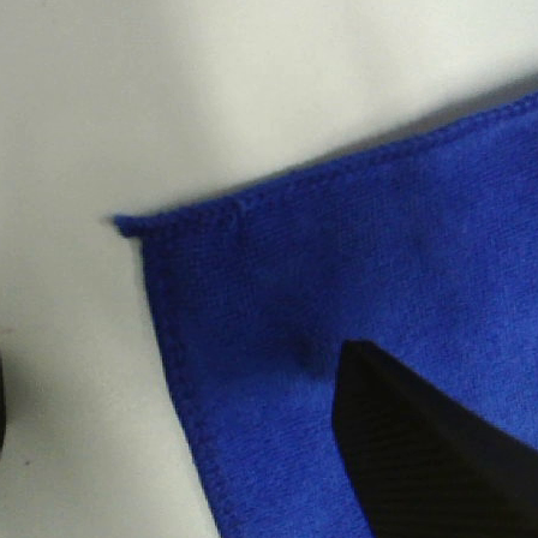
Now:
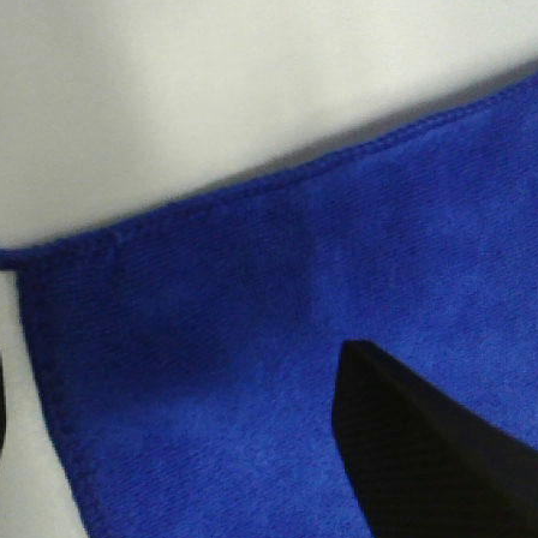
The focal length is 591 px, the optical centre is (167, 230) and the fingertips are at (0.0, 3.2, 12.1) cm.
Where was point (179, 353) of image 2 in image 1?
[301, 323]
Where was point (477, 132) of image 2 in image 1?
out of view
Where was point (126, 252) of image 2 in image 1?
[249, 221]
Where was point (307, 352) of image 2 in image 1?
[430, 328]
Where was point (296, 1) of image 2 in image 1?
out of view
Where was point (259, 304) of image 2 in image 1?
[382, 277]
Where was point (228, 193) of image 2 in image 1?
[353, 161]
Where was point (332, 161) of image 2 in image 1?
[465, 126]
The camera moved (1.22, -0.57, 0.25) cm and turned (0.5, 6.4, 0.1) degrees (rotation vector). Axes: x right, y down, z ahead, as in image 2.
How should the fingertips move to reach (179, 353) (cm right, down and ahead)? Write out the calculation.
Match in image 1: (301, 323)
Lens distortion: small
Without the rotation = (301, 323) rotated by (-0.5, -6.4, -0.1) degrees = (233, 326)
Shift in x = 233 - 179 = 54 px
Pixels from centre = 233 - 167 = 66 px
Depth = (focal length × move right - pixels from centre × move ahead) / shift = (591 × 1.22 - 66 × 0.25) / 54 = (721.02 - 16.5) / 54 = 704.52 / 54 = 13.0 cm
Right of the camera = (x - centre x) × depth / focal length = (179 - 167) × 13.0 / 591 = 0.3 cm
Down from the camera = (y - centre y) × depth / focal length = (353 - 230) × 13.0 / 591 = 2.7 cm
Offset = (right, down, depth) - fingertips = (0.3, 2.7, 13.0) - (0.0, 3.2, 12.1) = (0.3, -0.5, 0.9) cm
Would closing now pinch that exact spot? maybe
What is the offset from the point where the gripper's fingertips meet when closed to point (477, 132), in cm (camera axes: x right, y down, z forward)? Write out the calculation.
Match in image 1: out of view, so can't triangulate
Estimated depth ≈ 14.7 cm
Right of the camera = (x - centre x) × depth / focal length = (477 - 167) × 14.7 / 591 = 7.7 cm
Down from the camera = (y - centre y) × depth / focal length = (132 - 230) × 14.7 / 591 = -2.4 cm
Offset = (right, down, depth) - fingertips = (7.7, -2.4, 14.7) - (0.0, 3.2, 12.1) = (7.7, -5.6, 2.6) cm
Would closing now pinch that exact spot? no
